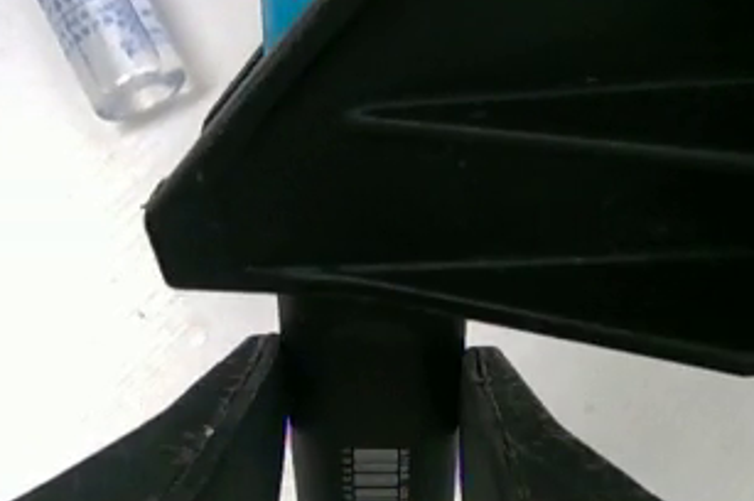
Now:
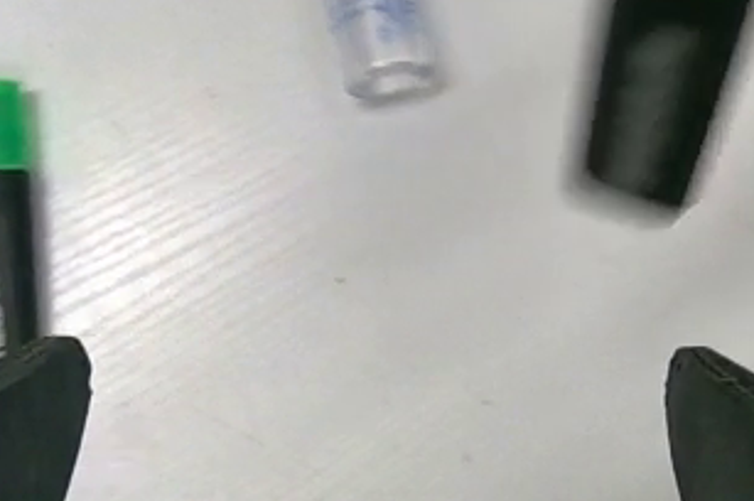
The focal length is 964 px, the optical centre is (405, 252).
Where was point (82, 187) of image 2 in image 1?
out of view
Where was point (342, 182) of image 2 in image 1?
[122, 211]
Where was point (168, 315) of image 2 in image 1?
out of view
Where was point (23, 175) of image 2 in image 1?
out of view
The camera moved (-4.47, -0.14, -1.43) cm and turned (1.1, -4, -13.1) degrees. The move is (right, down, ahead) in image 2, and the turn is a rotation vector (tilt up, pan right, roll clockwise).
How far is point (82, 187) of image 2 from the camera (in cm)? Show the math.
In image 1: out of view, so can't triangulate
Depth by eye ≈ 33.5 cm
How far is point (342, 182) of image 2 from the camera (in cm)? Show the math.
In image 1: (122, 211)
Lens distortion: small
Corrected for the turn = (122, 211) rotated by (-1.1, 4, 13.1) degrees = (208, 176)
Parallax in x = 208 - 342 = -134 px
Pixels from centre = 208 - 405 = -197 px
Depth = (focal length × move right - pixels from centre × move ahead) / parallax = (964 × (-4.47) - (-197) × (-1.43)) / (-134) = (-4309.08 - 281.71) / (-134) = -4590.79 / (-134) = 34.3 cm
